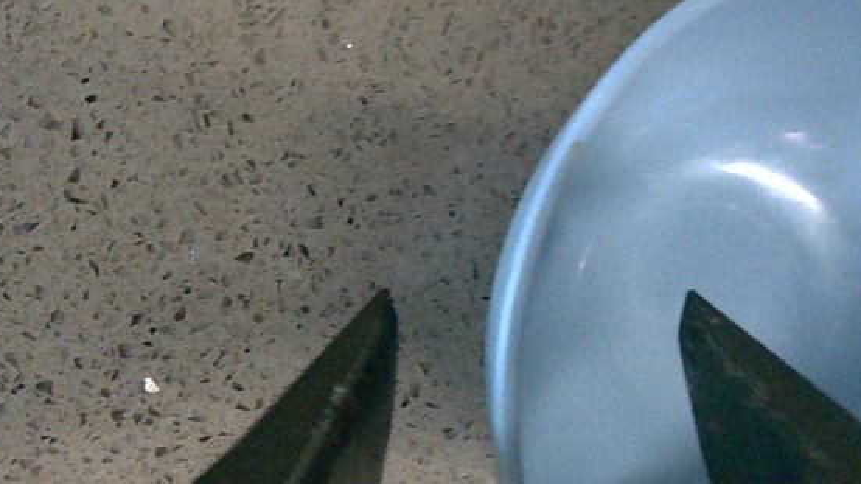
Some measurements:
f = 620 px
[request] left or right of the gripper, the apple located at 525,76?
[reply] Not in this picture.
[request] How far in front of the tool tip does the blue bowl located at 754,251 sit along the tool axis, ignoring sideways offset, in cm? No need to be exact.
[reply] About 4 cm.
